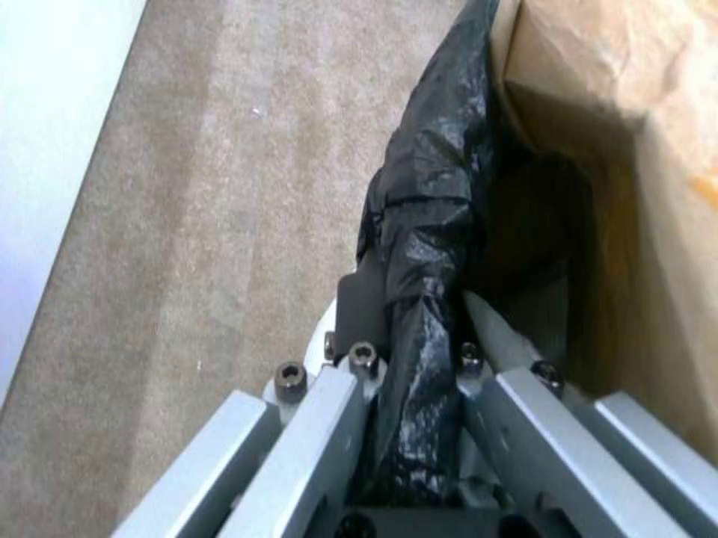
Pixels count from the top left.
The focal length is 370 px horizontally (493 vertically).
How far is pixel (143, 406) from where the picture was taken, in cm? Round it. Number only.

45

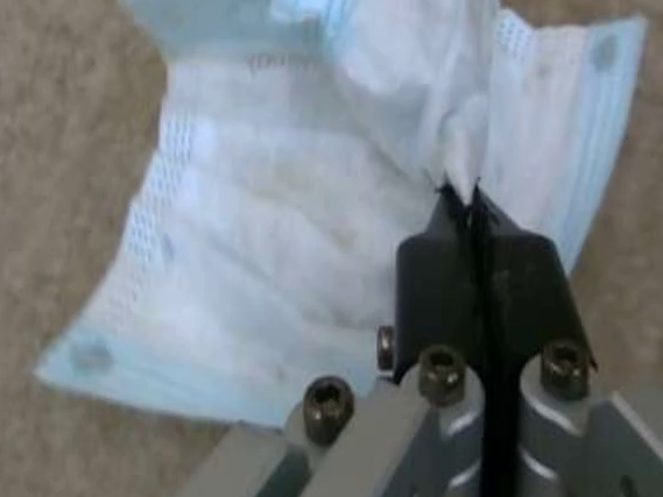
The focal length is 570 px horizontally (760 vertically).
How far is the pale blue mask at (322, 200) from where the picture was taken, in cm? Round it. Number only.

14

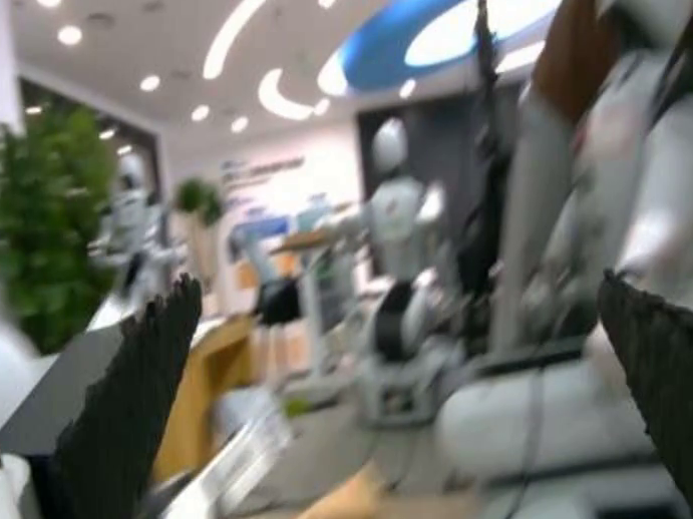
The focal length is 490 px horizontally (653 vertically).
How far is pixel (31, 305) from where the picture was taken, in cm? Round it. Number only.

282

